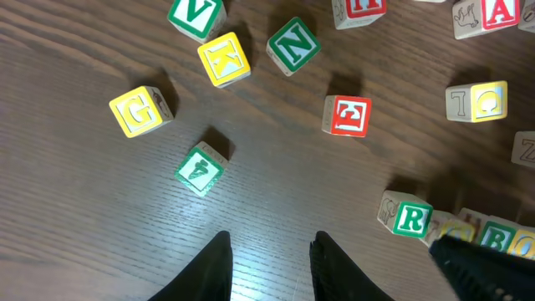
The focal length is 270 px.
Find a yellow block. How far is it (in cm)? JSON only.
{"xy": [489, 93], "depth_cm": 21.2}
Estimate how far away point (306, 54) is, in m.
0.199
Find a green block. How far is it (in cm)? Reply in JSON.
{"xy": [415, 212], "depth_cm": 22.7}
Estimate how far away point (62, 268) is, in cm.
24.9
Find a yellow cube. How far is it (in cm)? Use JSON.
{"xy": [140, 109], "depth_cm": 19.9}
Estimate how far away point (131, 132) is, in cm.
20.2
